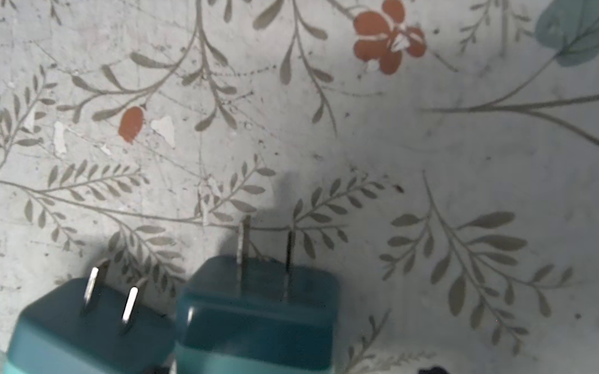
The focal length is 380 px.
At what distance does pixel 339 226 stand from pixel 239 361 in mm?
43

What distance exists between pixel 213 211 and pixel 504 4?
0.317 ft

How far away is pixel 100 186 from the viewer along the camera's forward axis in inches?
4.82

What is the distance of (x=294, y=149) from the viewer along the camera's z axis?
0.111 metres

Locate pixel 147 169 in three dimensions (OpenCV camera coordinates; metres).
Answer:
(-0.048, -0.005, 0.119)

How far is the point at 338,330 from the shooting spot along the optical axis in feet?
0.386

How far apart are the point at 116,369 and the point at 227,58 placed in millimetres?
85

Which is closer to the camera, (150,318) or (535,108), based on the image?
(535,108)

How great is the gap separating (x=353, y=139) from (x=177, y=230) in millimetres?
61

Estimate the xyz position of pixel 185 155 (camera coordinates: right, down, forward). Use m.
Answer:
(-0.035, -0.009, 0.116)

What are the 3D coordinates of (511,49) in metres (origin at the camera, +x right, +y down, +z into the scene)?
(0.055, -0.034, 0.097)

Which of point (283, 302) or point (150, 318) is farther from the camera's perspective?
point (150, 318)

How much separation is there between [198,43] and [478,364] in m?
0.120

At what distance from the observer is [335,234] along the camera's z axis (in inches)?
4.45

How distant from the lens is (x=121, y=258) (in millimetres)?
125

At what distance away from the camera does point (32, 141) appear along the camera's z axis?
0.123 metres

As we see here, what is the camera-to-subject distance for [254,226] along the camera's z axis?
0.117 meters

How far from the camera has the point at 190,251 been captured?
12.1 centimetres

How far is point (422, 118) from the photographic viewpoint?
0.340 ft

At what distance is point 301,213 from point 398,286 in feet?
0.114

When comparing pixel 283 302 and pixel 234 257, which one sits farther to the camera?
pixel 234 257
